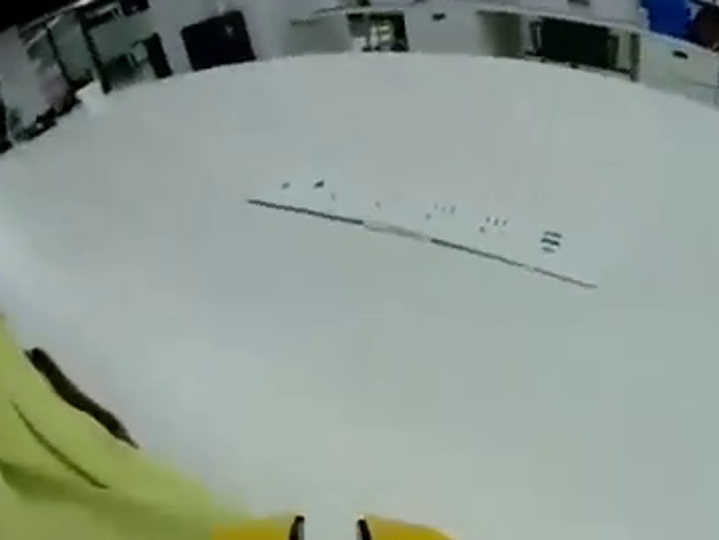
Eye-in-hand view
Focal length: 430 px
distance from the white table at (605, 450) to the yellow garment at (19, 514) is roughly 12.0 inches
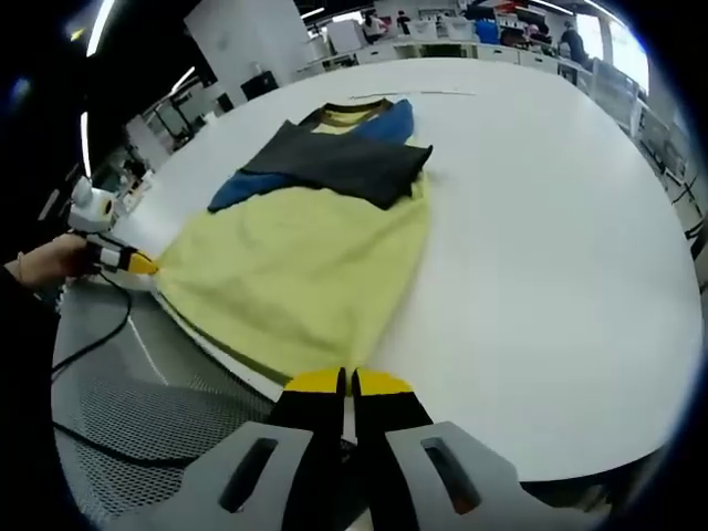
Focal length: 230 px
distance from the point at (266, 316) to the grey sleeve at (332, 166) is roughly 7.5 inches
